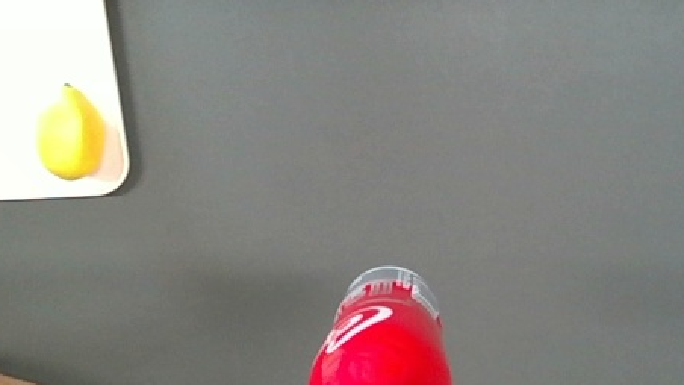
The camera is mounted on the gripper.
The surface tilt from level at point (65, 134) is 9 deg.
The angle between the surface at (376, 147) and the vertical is 90 deg.
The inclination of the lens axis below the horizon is 79 deg.
